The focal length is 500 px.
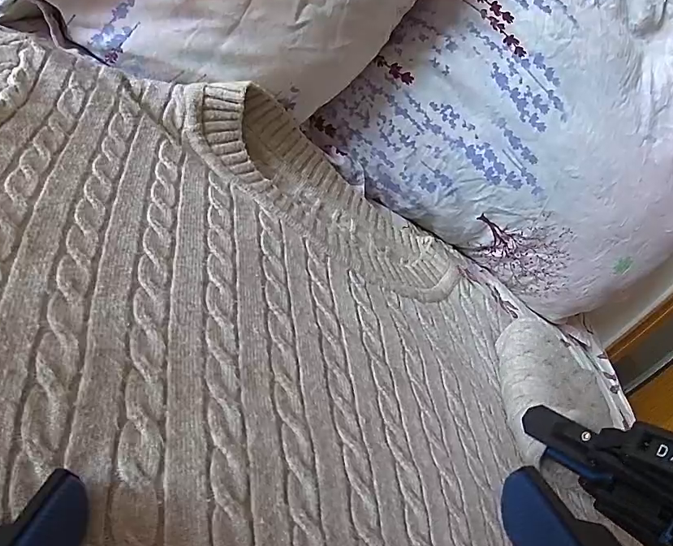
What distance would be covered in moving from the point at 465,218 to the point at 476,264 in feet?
0.264

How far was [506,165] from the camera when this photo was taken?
14.43 inches

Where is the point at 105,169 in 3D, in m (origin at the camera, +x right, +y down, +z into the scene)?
(-0.096, -0.046, 0.192)

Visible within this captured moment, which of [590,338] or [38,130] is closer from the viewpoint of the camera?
[38,130]

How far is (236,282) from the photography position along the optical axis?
0.654 feet

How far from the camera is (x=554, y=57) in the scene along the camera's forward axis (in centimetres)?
32.6

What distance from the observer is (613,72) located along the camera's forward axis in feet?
1.105

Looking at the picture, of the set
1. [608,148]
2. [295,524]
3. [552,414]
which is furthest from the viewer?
[608,148]

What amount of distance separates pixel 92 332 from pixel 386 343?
5.97 inches

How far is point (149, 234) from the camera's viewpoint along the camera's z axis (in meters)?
0.184

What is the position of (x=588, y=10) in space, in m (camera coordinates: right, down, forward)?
(0.197, -0.210, 0.315)

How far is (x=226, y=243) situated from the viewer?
0.697 feet

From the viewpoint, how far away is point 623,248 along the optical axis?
16.75 inches

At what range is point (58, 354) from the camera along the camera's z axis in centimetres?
11.7

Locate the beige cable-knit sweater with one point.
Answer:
[154, 392]

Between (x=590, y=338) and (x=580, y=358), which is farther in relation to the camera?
(x=590, y=338)

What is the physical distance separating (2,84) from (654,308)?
3.002ft

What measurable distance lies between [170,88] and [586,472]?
0.308 meters
